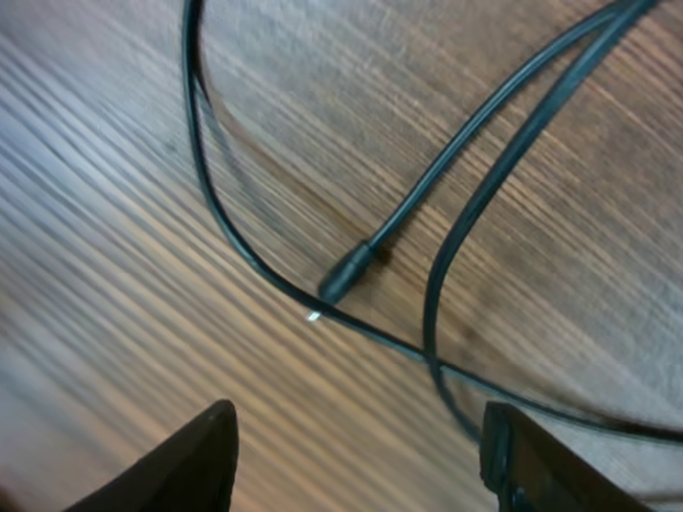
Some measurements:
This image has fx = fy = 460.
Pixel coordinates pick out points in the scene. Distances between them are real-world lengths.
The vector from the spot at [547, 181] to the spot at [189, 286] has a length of 12 centimetres.
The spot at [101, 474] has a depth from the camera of 22 centimetres.
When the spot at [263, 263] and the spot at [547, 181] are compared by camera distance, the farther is the spot at [263, 263].
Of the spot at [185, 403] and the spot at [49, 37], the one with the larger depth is the spot at [185, 403].
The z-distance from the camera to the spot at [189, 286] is 16 centimetres.
